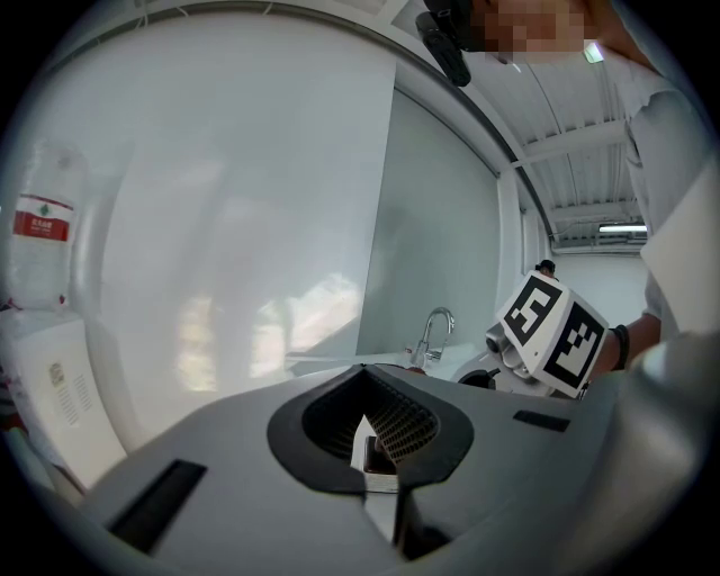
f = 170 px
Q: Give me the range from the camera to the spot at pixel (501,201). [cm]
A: 151.5
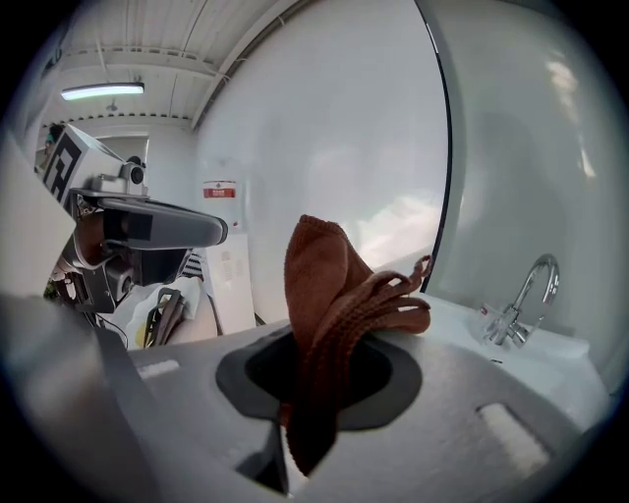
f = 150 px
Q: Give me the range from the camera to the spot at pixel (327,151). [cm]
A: 52.6
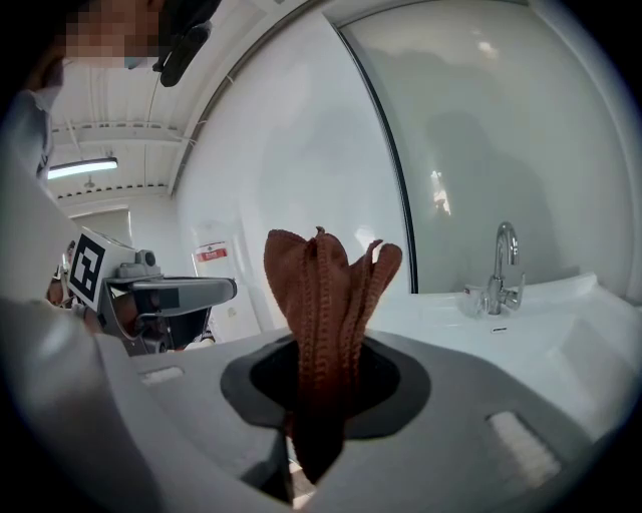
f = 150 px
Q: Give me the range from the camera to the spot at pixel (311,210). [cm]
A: 63.8
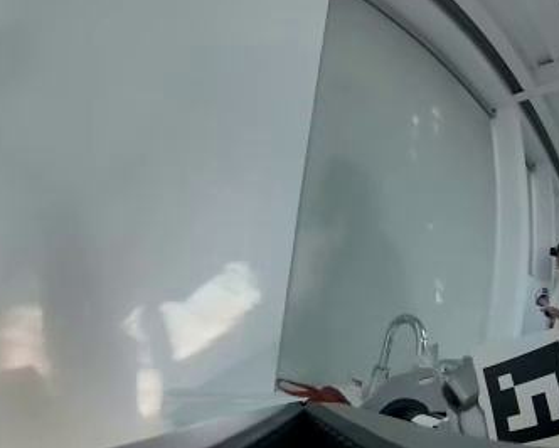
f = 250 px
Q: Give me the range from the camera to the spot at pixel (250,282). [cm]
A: 51.7
